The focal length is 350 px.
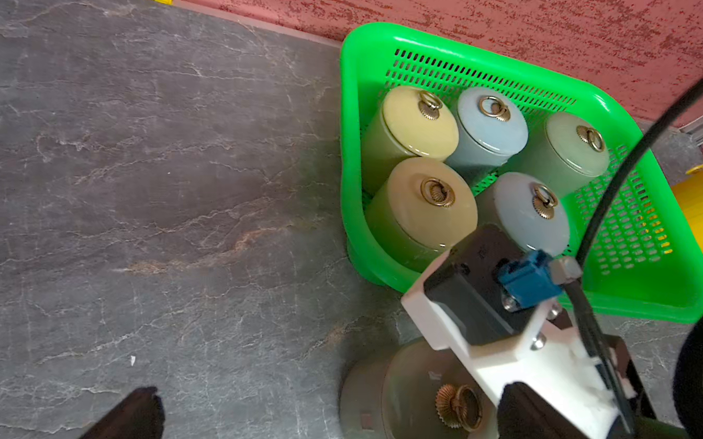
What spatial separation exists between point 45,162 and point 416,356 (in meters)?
0.328

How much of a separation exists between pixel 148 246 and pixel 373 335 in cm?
20.6

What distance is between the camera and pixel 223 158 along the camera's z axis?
1.115 ft

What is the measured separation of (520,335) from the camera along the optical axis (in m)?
0.136

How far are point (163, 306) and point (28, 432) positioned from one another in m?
0.101

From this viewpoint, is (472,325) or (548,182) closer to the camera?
(472,325)

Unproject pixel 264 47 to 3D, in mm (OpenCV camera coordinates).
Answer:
(-108, -199, 419)

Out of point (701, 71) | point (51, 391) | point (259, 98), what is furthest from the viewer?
point (701, 71)

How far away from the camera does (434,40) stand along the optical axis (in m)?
0.372

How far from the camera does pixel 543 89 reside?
0.427 meters

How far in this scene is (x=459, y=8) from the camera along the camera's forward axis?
1.558 ft

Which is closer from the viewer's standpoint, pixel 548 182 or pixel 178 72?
pixel 178 72

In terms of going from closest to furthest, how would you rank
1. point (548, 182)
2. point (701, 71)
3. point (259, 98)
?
point (259, 98), point (548, 182), point (701, 71)

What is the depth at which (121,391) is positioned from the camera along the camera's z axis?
24.2 cm

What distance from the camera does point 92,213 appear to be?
0.279 metres

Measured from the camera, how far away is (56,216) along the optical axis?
26.8cm

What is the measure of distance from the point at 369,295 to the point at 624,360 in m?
0.198

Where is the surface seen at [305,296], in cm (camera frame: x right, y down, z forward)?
(-4.2, 6.4, 31.5)

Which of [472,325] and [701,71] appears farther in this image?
[701,71]

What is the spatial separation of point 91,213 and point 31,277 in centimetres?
5.8

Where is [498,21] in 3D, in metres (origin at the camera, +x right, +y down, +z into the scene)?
(0.205, -0.262, 0.497)

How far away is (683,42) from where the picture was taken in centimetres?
55.7

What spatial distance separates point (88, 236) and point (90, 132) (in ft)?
0.316
